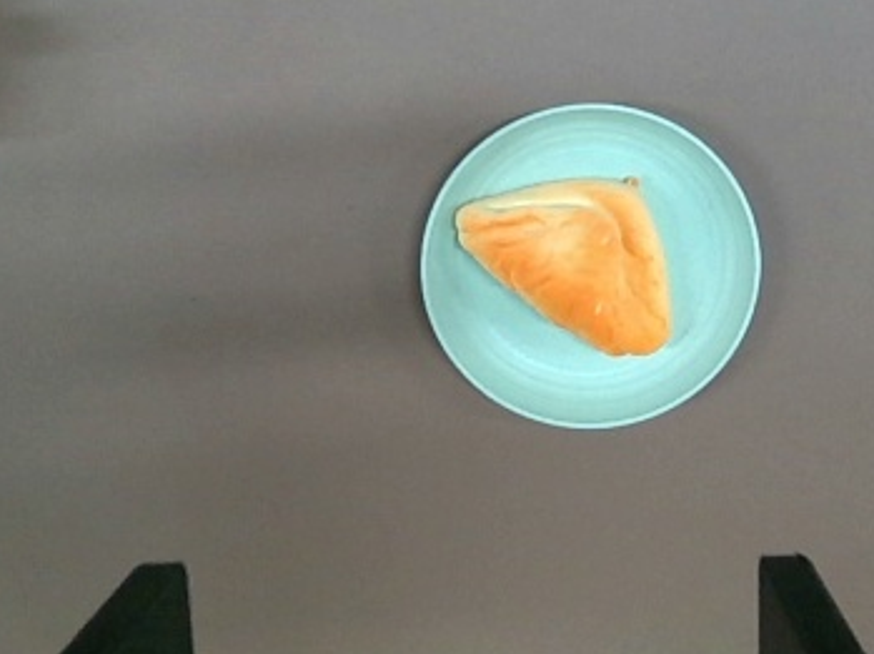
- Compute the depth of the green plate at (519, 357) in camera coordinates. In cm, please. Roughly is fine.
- ~60 cm
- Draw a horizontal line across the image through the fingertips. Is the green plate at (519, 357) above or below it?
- above
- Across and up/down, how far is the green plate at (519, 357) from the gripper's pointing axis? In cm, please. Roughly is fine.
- 1 cm left and 9 cm down
